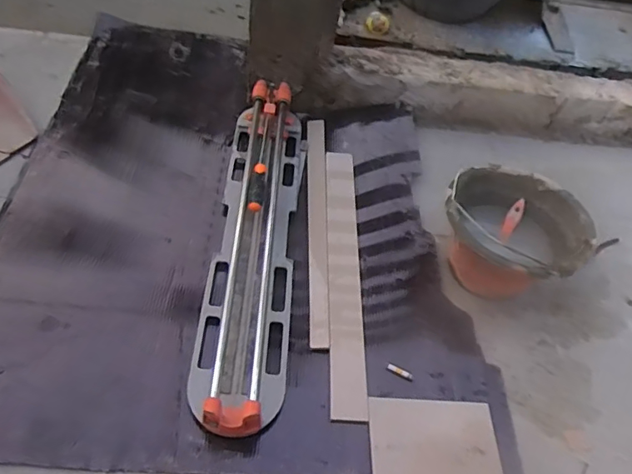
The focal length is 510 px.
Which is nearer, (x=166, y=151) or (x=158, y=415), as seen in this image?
(x=158, y=415)

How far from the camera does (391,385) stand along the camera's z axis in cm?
82.8

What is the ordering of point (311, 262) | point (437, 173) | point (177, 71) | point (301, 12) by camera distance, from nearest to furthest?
point (311, 262) → point (301, 12) → point (437, 173) → point (177, 71)

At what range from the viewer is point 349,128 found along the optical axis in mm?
1223

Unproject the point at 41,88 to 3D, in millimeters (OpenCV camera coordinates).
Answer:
(-622, -335, 1143)

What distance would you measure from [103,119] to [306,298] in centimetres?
62.9

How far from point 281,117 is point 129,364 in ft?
1.94

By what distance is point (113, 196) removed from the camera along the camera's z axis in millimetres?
1044

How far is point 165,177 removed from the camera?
1.08 meters

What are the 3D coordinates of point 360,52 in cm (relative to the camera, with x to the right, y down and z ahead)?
(10.7, -45.0, 125.7)

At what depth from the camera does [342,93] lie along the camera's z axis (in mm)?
1225

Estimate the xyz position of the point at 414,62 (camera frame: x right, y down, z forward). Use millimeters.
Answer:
(239, -426, 1255)

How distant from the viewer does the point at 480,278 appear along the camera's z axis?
981 mm

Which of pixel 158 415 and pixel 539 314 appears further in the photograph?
pixel 539 314

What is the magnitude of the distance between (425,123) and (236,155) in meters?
0.47

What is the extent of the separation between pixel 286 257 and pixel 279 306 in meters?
0.11

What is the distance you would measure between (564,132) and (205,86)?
36.15 inches

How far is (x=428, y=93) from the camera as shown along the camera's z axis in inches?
49.17

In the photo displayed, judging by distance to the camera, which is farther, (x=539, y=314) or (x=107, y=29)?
(x=107, y=29)

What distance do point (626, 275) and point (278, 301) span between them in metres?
0.72

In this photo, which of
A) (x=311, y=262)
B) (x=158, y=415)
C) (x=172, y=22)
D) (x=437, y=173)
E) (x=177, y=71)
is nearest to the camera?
(x=158, y=415)

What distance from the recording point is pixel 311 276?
36.75 inches

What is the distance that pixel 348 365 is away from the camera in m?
0.83
